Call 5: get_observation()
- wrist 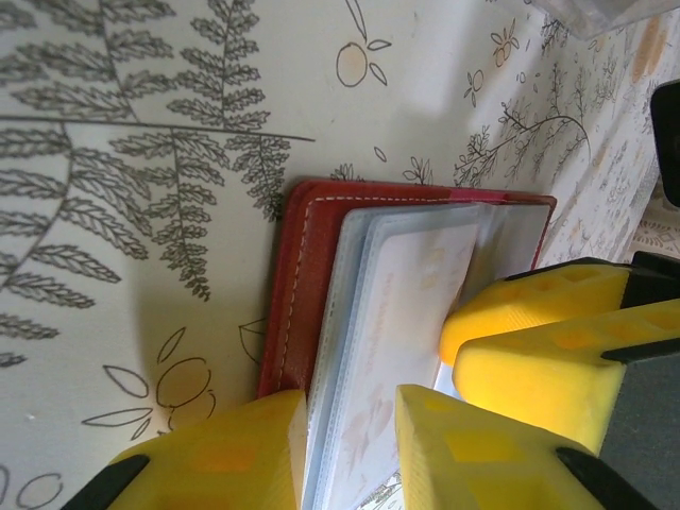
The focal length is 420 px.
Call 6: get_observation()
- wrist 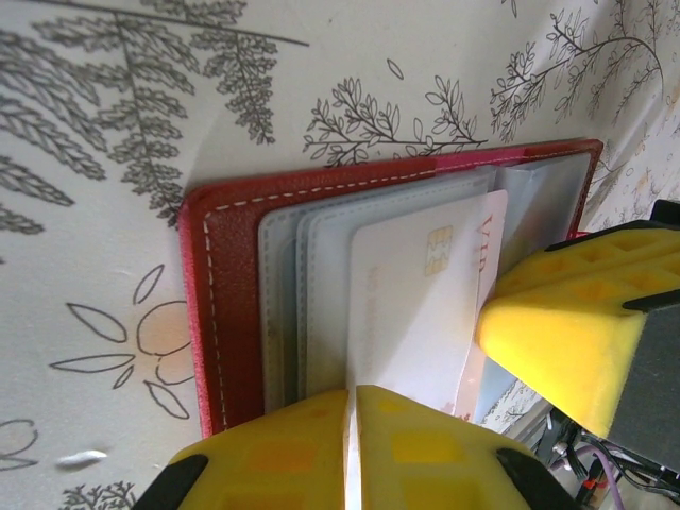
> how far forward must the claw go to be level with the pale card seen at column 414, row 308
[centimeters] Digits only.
1.5
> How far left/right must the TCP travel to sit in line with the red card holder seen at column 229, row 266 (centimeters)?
2.0 to the left
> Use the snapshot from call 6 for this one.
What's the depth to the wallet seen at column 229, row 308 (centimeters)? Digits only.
7.0
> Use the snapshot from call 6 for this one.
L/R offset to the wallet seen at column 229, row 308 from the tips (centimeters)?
2.1 to the left
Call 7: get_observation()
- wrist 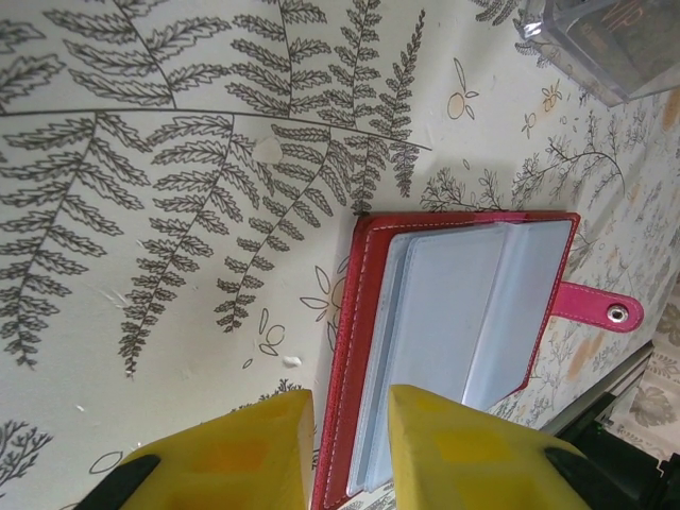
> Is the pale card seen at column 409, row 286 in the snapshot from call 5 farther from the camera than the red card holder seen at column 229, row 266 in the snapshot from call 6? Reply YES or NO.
YES
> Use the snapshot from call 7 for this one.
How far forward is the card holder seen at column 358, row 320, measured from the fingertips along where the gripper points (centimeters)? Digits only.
3.0
